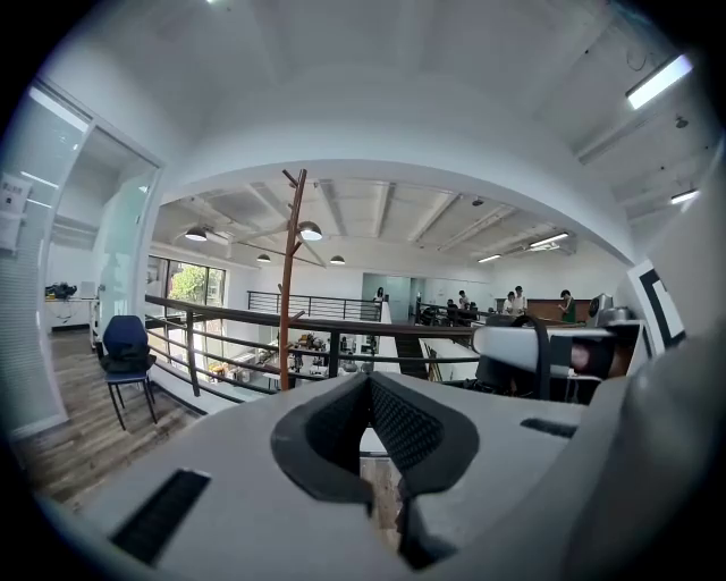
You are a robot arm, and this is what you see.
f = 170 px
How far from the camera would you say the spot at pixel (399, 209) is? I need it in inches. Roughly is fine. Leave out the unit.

184

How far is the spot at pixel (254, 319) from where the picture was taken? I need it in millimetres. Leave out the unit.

1118

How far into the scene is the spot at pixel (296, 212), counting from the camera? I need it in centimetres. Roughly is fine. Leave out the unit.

69

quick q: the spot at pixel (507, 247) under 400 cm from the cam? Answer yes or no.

no

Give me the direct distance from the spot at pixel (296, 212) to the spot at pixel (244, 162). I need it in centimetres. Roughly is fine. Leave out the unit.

115

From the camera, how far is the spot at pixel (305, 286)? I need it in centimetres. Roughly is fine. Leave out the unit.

699

